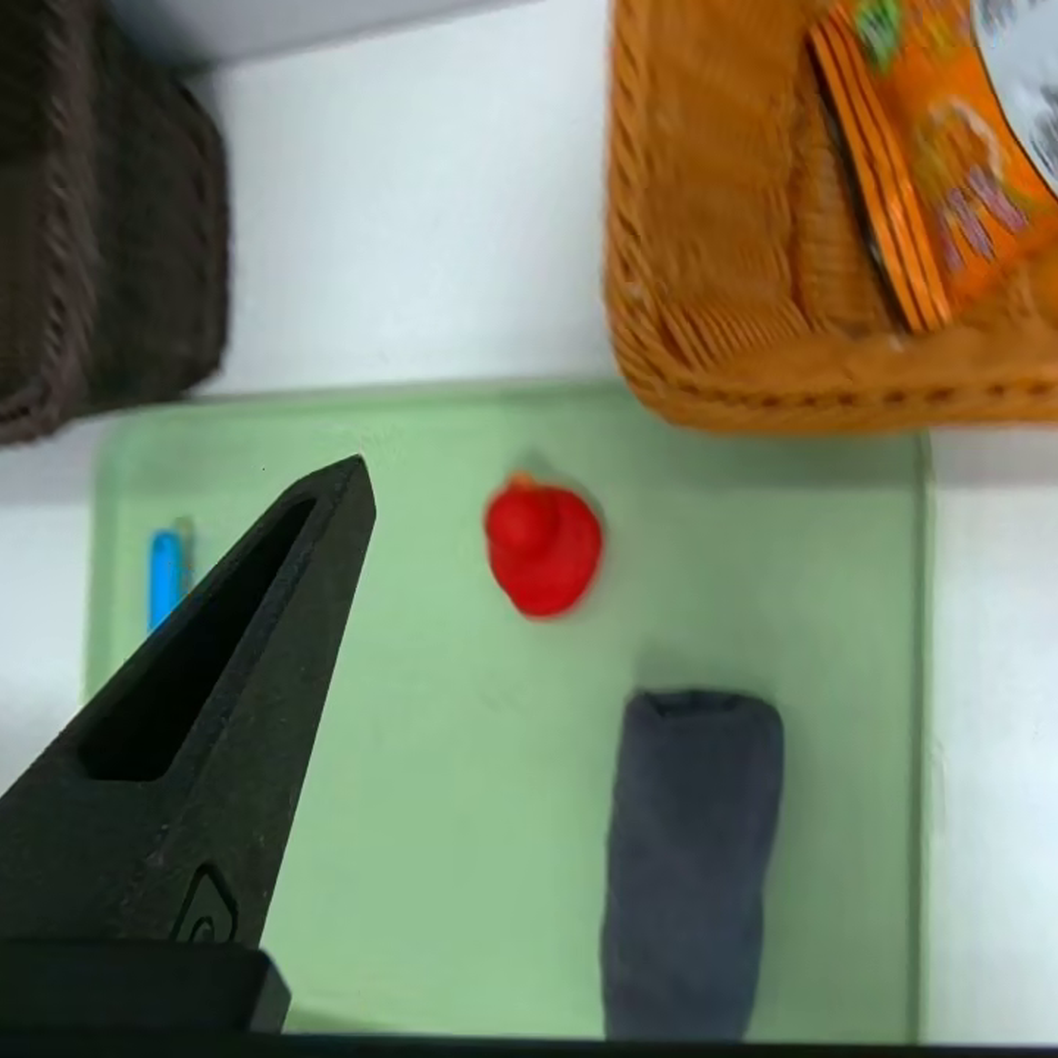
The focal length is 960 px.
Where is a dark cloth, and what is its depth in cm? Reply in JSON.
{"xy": [703, 739], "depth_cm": 30.8}
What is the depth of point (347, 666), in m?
0.408
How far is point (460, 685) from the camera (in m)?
0.387
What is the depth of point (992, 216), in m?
0.279
